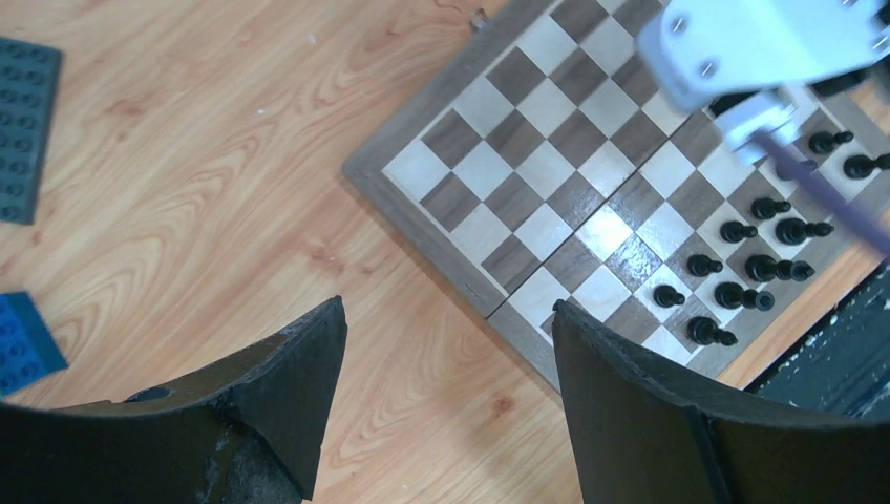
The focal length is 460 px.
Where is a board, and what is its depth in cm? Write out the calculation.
Position in the image: (560, 186)
Opposite edges: (467, 50), (746, 344)
Size in pixels = √((746 − 467)² + (344 − 50)²) = 405 px
True size ≈ 28.1 cm
Distance = focal length × true size / size in pixels = 460 × 28.1 / 405 = 31.9 cm
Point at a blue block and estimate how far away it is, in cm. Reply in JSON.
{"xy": [32, 359], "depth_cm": 31.0}
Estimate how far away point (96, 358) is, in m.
0.330
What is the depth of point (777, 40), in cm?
15.3
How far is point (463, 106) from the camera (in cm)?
30.9
